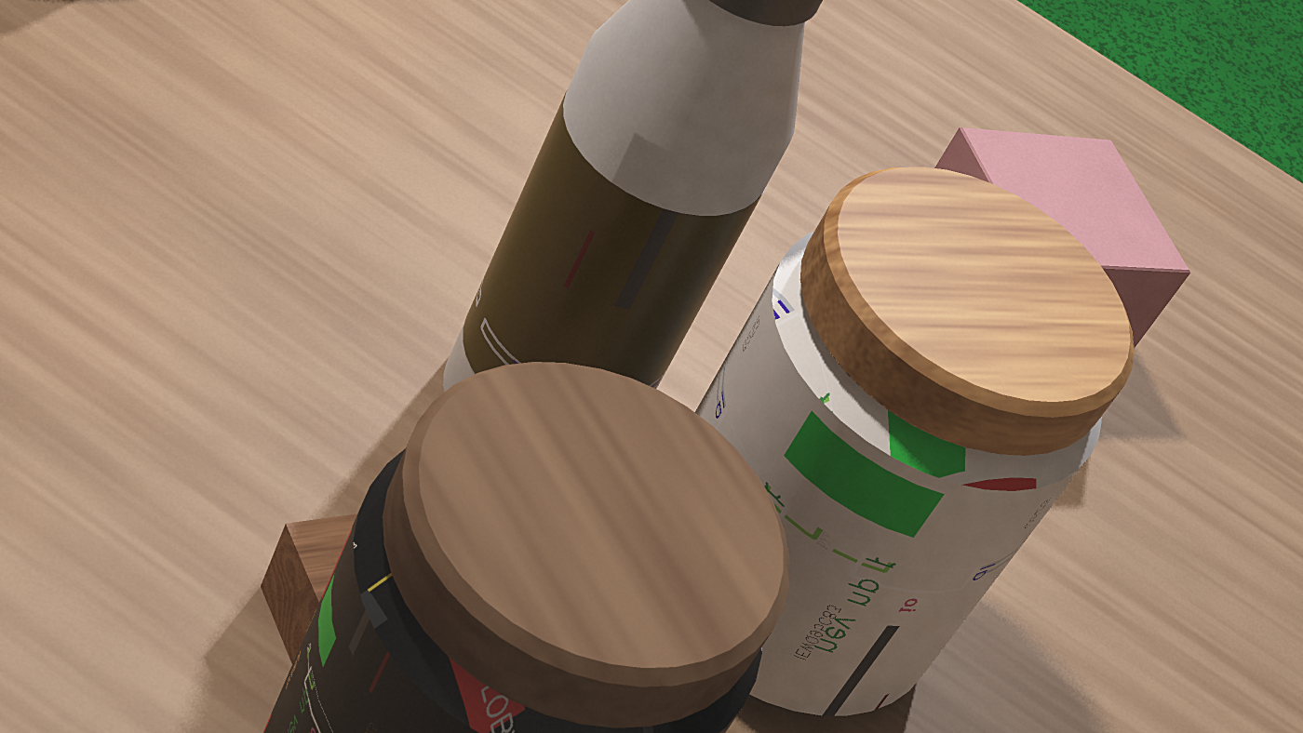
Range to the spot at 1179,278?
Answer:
That's 55.0cm.
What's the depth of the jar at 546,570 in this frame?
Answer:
Maybe 33.5cm.
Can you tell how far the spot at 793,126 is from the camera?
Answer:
Roughly 44.0cm.
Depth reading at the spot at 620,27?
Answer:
Approximately 42.8cm.
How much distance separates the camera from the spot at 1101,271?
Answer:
Depth: 43.9cm.
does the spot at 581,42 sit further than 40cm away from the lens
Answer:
Yes.
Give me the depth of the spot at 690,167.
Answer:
Around 42.7cm.
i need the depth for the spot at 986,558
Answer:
About 43.3cm.
